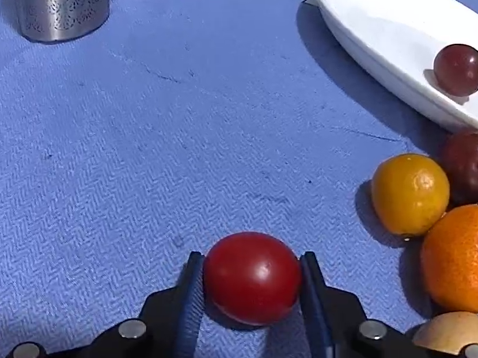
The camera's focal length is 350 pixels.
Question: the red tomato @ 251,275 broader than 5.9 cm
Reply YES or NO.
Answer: NO

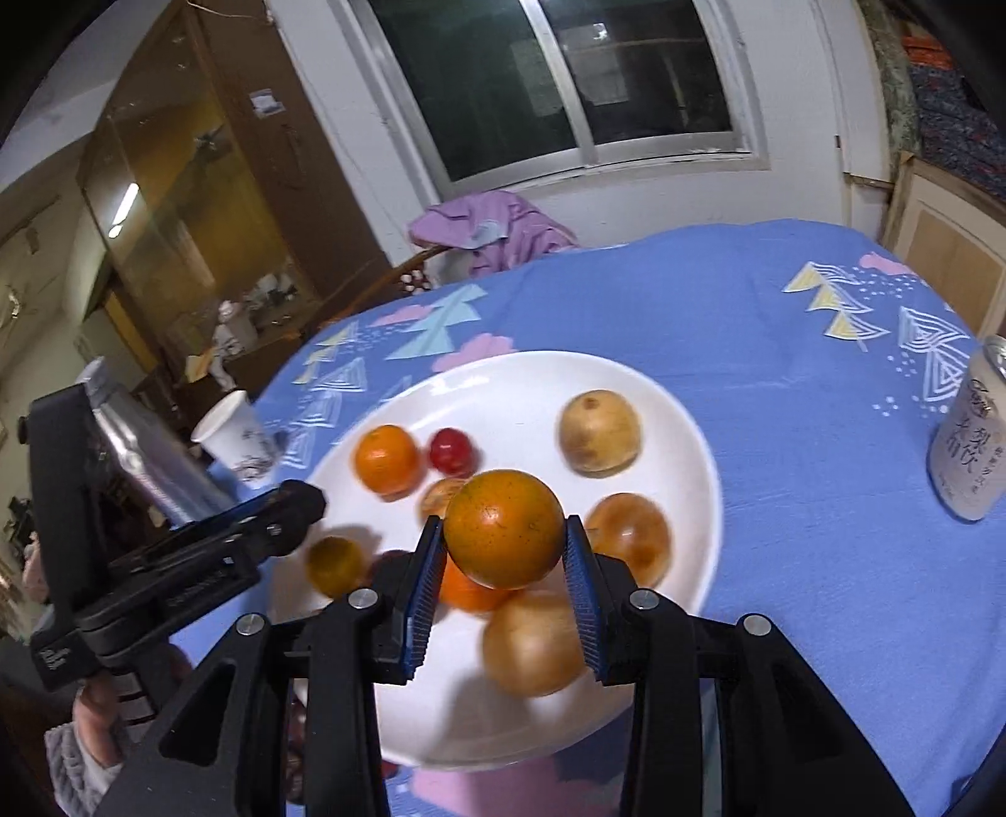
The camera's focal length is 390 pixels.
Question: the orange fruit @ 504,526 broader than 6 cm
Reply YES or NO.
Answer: NO

